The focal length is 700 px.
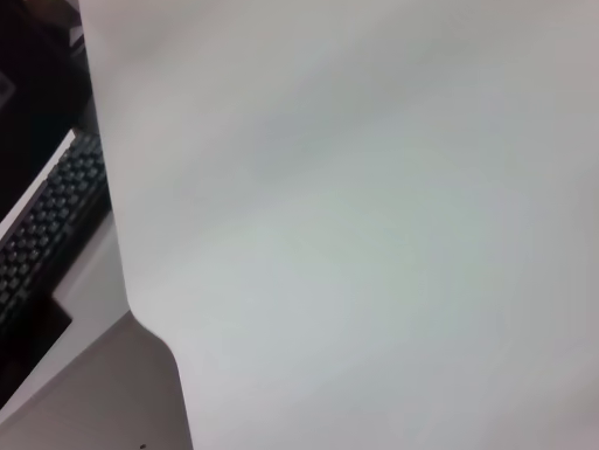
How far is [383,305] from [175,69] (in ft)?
0.890

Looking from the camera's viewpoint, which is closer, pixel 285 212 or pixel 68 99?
pixel 285 212

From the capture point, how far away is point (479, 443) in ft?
0.868

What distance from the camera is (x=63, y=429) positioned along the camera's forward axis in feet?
2.529

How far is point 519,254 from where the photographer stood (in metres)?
0.294

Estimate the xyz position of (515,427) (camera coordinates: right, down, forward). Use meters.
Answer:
(0.081, 0.076, 0.260)

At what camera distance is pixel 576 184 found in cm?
29.5

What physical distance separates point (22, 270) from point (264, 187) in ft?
1.611

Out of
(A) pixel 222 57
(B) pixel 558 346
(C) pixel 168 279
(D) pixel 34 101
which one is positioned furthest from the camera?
(D) pixel 34 101

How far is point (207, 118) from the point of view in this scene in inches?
18.16

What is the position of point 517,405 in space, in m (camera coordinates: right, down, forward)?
(0.083, 0.068, 0.264)

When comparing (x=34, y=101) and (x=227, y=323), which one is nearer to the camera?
(x=227, y=323)

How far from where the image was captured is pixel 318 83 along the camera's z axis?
418mm

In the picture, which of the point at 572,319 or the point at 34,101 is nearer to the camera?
the point at 572,319

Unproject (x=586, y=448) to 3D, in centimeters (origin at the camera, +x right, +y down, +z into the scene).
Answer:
(10.1, 7.8, 24.3)

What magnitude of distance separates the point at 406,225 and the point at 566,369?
10.3cm

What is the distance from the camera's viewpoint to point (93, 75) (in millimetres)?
571

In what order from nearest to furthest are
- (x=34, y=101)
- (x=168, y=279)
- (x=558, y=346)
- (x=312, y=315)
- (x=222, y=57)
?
(x=558, y=346), (x=312, y=315), (x=168, y=279), (x=222, y=57), (x=34, y=101)

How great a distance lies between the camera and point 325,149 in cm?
38.8

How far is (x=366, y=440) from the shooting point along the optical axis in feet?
0.954

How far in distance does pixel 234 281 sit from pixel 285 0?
0.205 metres

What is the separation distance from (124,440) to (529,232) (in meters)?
0.652

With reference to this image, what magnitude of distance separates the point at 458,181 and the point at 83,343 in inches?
19.98
